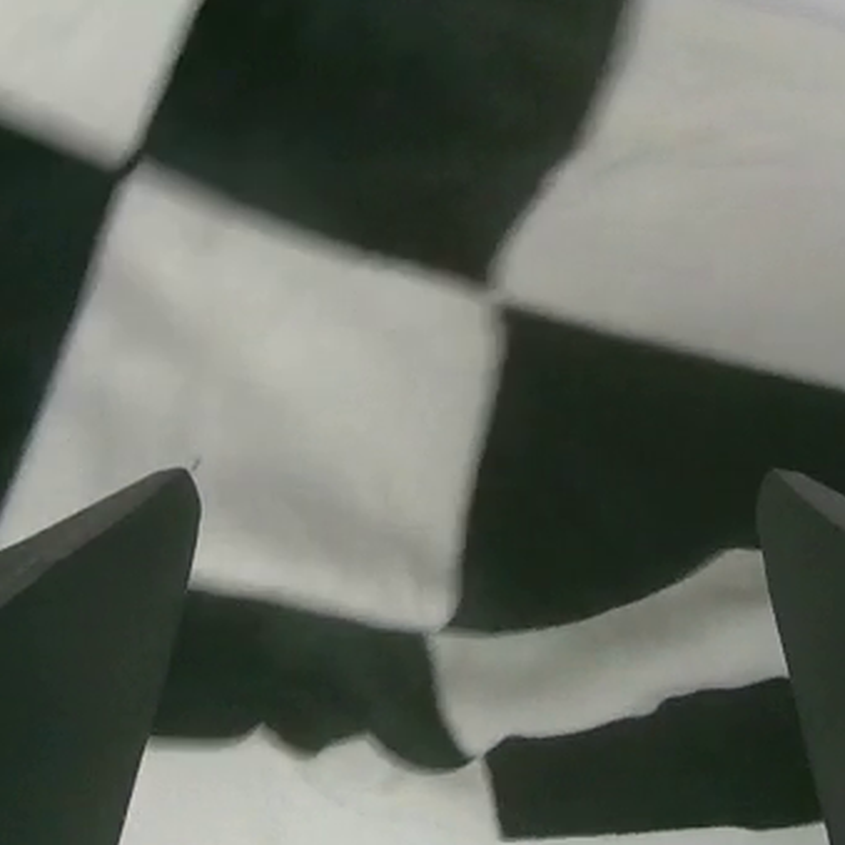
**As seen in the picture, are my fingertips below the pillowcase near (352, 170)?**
Yes.

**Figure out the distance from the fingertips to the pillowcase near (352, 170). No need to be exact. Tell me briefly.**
The pillowcase near (352, 170) lies roughly 26 centimetres from the fingertips.

